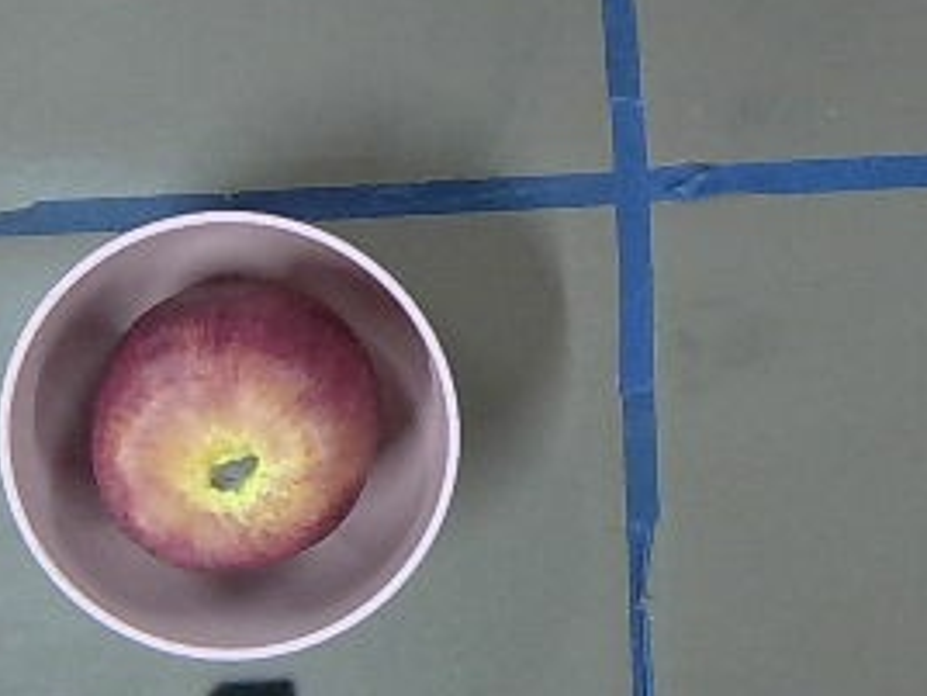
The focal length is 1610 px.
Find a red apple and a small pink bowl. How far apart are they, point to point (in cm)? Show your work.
Red apple: pixel (233, 403), depth ≈ 41.3 cm
Small pink bowl: pixel (274, 611), depth ≈ 44.0 cm
Gap in the image plane ≈ 6.2 cm
Depth gap = 44.0 - 41.3 = 2.7 cm
Straight-line distance = sqrt(gap in the image plane^2 + depth gap^2) = sqrt(6.2^2 + 2.7^2) = 6.8 cm
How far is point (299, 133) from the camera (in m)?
0.476
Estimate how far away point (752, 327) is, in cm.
48.4
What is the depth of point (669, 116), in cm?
47.9
